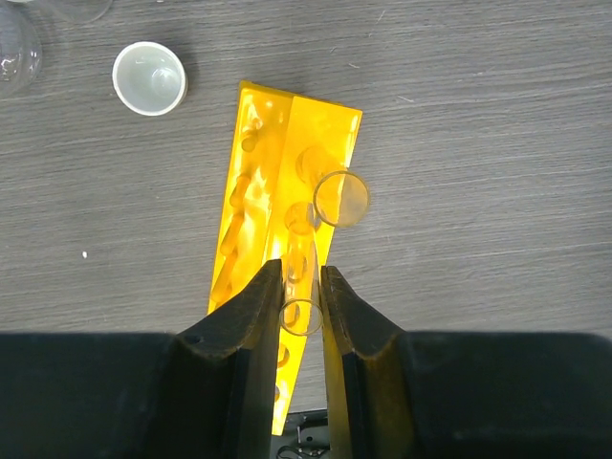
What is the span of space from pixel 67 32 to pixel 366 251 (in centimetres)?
27.8

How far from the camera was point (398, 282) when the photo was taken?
0.337 meters

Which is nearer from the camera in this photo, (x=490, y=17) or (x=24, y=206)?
(x=490, y=17)

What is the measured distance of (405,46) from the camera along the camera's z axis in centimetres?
27.6

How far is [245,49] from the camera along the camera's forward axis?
0.271m

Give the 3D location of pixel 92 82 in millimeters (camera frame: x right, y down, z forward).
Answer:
(-158, -107, 271)

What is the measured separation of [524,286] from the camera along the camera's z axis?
346 millimetres

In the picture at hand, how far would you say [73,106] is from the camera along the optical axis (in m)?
0.276

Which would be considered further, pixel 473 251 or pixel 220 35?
pixel 473 251

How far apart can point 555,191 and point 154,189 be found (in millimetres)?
336

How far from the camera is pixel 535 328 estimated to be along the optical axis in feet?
1.181

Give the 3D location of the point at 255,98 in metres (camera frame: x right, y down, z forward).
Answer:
(-0.035, -0.088, 0.252)

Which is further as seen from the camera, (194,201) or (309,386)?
(309,386)

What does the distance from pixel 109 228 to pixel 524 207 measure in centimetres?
35.1

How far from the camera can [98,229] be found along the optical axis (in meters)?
0.306

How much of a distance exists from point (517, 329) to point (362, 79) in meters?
0.277

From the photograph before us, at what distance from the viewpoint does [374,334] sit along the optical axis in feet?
0.261
